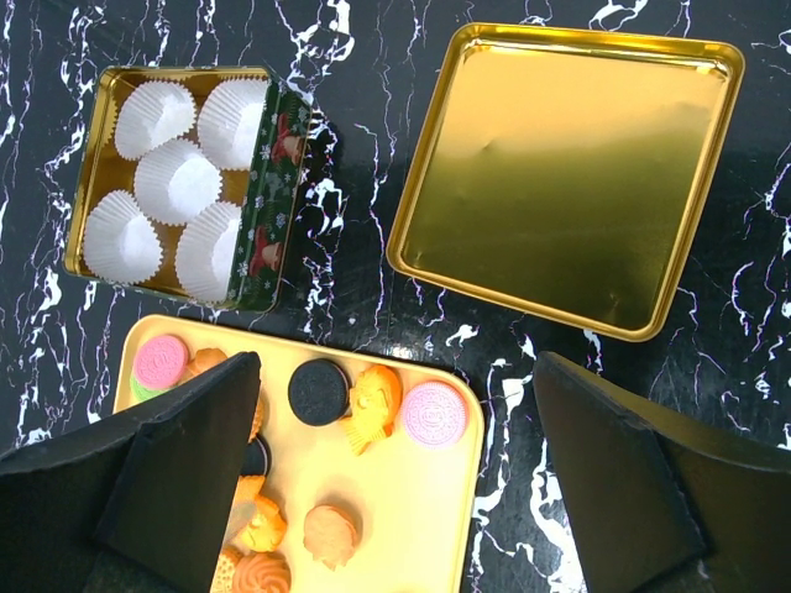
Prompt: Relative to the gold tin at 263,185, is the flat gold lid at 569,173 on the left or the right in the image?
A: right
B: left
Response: A

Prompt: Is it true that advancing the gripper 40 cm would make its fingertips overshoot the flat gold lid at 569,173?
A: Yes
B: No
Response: A

